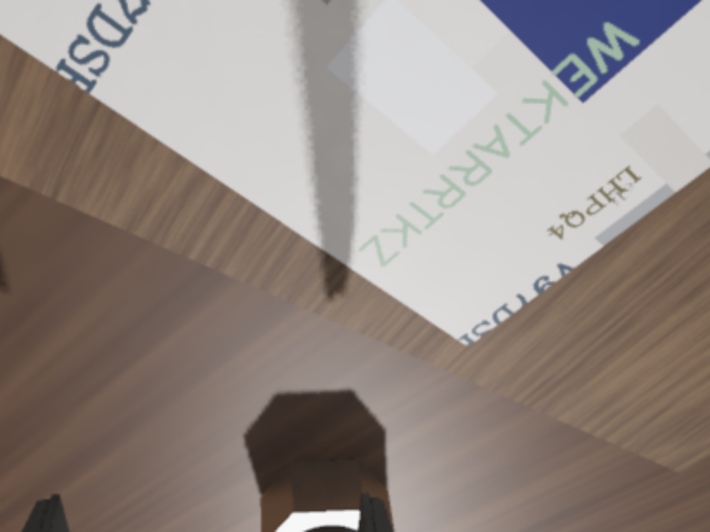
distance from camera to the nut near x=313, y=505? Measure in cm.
Somewhere near 15.4 cm.
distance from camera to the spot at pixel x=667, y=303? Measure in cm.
Somewhere near 14.1 cm.
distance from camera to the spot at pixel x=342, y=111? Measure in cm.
Somewhere near 11.1 cm.
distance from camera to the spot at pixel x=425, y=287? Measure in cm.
Somewhere near 13.3 cm.
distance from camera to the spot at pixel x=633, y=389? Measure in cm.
Somewhere near 15.5 cm.
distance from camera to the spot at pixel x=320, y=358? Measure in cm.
Somewhere near 14.4 cm.
